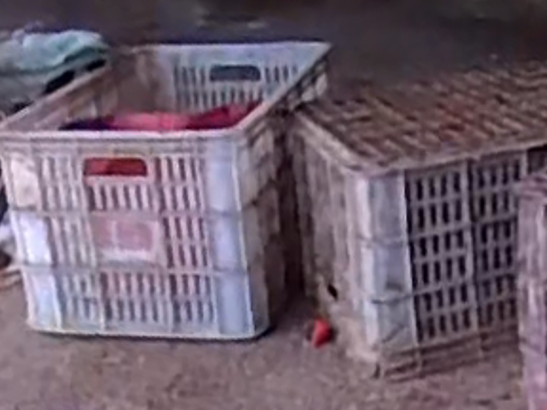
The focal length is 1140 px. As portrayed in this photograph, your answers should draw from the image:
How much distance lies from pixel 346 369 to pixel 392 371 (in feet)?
0.239

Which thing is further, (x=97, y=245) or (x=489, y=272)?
(x=97, y=245)

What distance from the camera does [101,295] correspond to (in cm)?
159.6

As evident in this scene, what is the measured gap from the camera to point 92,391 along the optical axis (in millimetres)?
1484

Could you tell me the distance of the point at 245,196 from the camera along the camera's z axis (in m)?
1.507

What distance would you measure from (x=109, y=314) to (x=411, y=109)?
19.80 inches

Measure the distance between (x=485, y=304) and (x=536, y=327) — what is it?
24.9 centimetres

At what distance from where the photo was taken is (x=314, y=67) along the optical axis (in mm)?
1861

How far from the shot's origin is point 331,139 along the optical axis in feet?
4.788

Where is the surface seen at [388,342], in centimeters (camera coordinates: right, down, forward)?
(14.1, 16.9, 140.5)

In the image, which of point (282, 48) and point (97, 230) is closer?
point (97, 230)

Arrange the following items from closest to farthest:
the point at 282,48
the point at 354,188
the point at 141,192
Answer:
1. the point at 354,188
2. the point at 141,192
3. the point at 282,48

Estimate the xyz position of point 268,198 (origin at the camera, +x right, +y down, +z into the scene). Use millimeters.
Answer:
(-6, -10, 1628)

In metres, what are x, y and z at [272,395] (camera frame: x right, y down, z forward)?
(0.000, 0.233, 1.411)

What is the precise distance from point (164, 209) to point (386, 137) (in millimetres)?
318

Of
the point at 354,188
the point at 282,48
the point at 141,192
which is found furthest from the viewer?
the point at 282,48

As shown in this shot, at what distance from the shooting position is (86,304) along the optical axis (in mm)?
1604

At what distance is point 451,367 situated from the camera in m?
1.397

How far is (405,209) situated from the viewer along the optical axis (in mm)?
1360

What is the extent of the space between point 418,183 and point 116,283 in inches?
18.42

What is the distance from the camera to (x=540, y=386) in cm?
118.0

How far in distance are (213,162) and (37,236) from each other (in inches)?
10.95

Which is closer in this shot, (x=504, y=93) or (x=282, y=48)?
(x=504, y=93)
